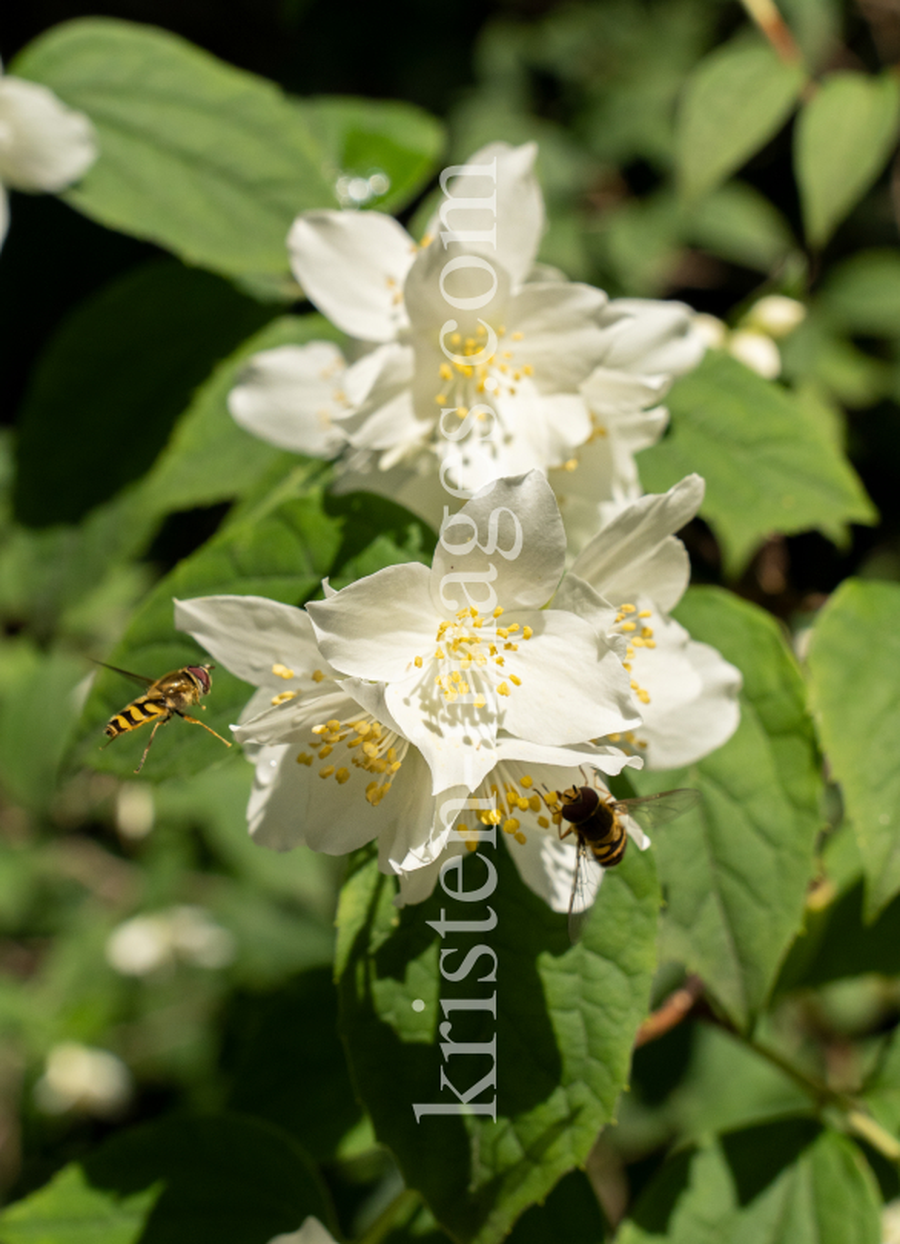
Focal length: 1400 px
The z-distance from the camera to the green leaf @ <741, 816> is 13.2 cm.
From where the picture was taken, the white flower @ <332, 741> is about 11.6 cm away.
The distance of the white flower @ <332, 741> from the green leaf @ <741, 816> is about 4.1 cm.
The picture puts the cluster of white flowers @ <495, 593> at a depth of 11.5 cm.
